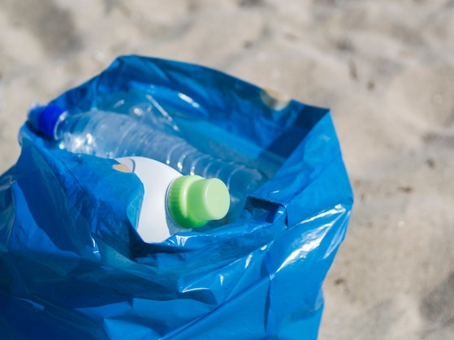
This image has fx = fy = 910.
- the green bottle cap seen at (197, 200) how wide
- 4.0 cm
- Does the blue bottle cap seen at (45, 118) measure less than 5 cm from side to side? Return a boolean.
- True
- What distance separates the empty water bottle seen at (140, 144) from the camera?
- 70.2 cm
